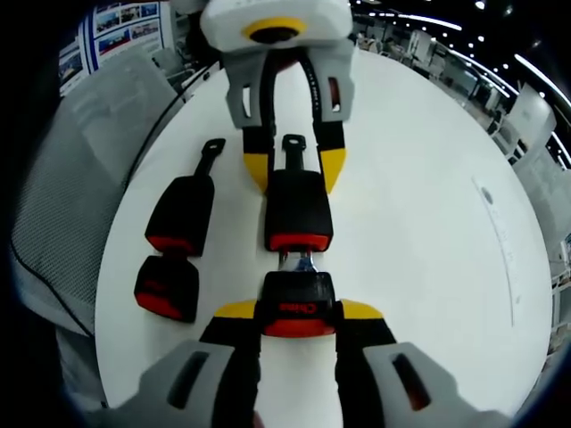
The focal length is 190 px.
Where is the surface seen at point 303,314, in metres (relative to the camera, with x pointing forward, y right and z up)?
(0.103, 0.007, -0.058)

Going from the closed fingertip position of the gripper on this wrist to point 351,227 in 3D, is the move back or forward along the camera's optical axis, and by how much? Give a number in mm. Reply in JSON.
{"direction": "forward", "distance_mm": 43}

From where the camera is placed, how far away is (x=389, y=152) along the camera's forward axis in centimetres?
23.3

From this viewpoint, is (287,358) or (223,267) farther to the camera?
(223,267)

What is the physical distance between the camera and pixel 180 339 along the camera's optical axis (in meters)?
0.109

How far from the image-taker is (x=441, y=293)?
136 millimetres

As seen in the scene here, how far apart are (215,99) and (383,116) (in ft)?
1.073

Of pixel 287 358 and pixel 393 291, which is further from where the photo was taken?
pixel 393 291

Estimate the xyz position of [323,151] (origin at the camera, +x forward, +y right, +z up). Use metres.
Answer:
(0.136, 0.024, 0.051)

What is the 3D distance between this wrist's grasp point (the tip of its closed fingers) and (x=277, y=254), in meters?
0.045

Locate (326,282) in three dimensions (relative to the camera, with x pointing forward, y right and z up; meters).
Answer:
(0.117, 0.023, -0.042)

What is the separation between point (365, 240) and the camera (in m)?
0.163

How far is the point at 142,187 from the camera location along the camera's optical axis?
0.591 ft

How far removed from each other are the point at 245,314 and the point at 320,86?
0.147 metres

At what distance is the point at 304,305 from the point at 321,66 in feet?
0.508

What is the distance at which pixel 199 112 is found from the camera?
267mm

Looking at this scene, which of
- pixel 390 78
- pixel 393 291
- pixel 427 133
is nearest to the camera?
pixel 393 291

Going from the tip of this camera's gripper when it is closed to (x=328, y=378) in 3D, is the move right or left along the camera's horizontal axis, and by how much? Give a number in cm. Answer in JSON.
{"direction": "right", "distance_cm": 2.4}

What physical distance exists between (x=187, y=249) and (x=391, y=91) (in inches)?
23.46

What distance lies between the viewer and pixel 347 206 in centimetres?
18.0

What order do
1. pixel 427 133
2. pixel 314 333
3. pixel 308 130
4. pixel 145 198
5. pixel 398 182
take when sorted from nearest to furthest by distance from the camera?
pixel 314 333, pixel 145 198, pixel 398 182, pixel 308 130, pixel 427 133

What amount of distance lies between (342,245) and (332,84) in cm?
13.0

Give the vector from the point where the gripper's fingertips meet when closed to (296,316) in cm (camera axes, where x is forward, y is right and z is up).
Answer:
(-2.4, -0.1, 0.3)

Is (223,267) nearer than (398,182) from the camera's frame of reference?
Yes

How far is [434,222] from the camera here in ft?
0.584

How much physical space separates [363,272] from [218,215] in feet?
0.459

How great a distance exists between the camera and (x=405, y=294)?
0.451 feet
